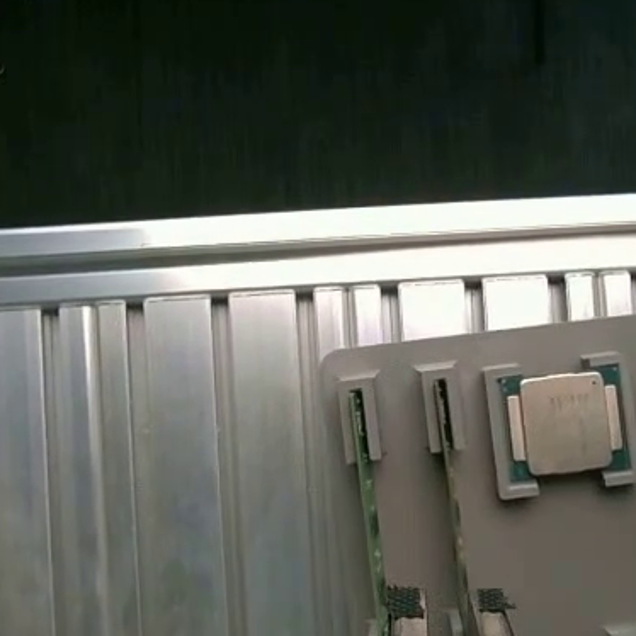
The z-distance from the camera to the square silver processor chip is twenty-nine centimetres.
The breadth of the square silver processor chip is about four centimetres.
